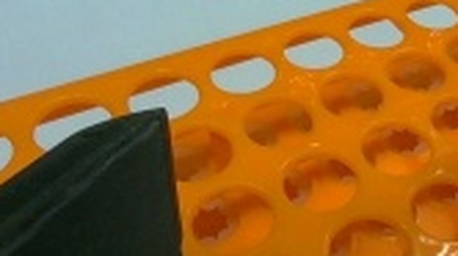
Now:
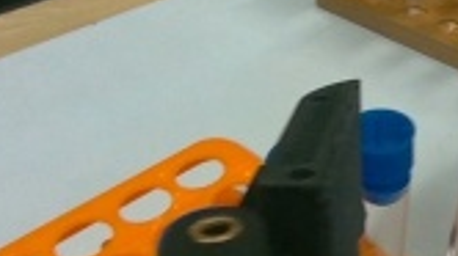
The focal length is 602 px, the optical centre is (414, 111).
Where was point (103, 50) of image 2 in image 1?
out of view
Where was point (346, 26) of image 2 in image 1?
out of view
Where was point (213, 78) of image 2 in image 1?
out of view
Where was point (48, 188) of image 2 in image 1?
out of view
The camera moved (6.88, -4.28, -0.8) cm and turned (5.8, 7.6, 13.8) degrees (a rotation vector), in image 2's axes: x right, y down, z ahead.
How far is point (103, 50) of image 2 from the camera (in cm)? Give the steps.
Match in image 1: out of view, so can't triangulate
Estimated depth ≈ 37.4 cm
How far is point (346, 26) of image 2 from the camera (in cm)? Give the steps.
Match in image 1: out of view, so can't triangulate
Estimated depth ≈ 40.9 cm
